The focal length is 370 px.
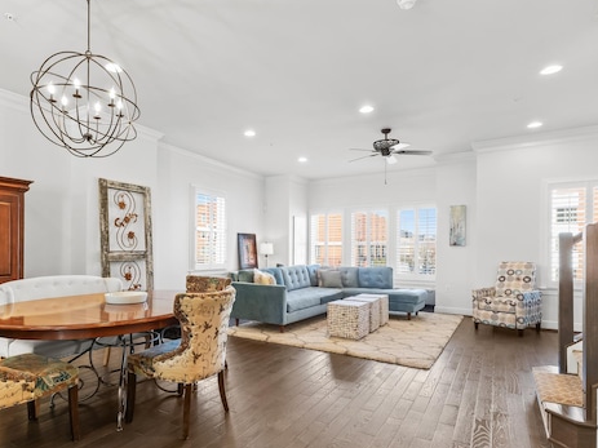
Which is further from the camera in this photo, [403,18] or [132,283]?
[132,283]

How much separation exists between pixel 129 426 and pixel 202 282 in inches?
59.2

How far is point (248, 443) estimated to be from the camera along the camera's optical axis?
7.37ft

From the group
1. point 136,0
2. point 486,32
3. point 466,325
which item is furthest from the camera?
point 466,325

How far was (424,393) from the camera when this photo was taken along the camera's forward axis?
10.6ft

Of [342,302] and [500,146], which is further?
[500,146]

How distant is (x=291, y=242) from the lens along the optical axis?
343 inches

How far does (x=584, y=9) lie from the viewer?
10.0ft

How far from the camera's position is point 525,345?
503cm

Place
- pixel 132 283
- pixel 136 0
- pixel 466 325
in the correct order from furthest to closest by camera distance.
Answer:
pixel 466 325 > pixel 132 283 > pixel 136 0

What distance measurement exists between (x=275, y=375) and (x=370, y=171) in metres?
5.97

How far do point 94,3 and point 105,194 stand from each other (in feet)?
8.93

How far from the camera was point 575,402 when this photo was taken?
264 cm

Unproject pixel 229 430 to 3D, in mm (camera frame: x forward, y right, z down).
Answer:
(2399, -478, 1398)

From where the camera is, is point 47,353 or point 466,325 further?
point 466,325

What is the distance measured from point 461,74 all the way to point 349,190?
5140 millimetres

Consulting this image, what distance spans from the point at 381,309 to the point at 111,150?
4.71m

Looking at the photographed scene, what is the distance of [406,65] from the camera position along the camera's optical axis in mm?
3765

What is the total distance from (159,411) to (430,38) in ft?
12.3

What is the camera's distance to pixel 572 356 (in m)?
3.34

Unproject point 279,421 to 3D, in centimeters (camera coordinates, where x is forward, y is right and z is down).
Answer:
(257, -15, 141)

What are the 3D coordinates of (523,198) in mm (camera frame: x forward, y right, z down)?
(6324, 3529, -396)

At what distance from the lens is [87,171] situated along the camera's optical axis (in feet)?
15.2
